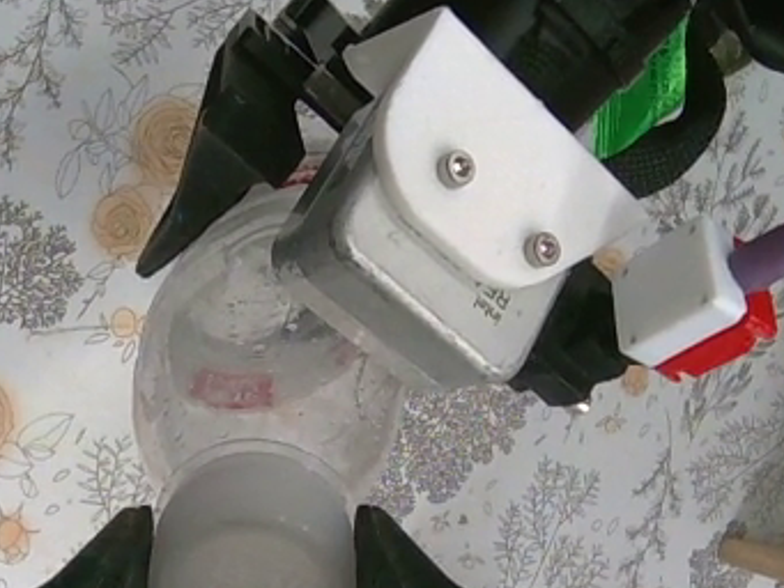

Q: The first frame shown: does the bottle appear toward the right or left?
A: left
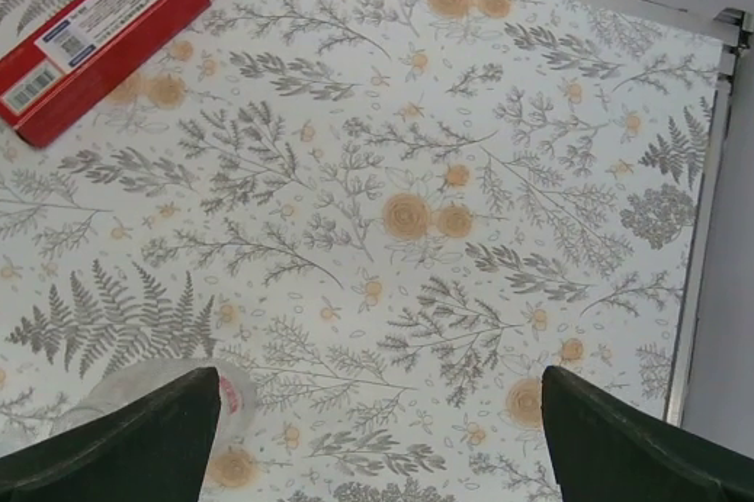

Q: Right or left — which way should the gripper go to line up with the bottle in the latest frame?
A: left
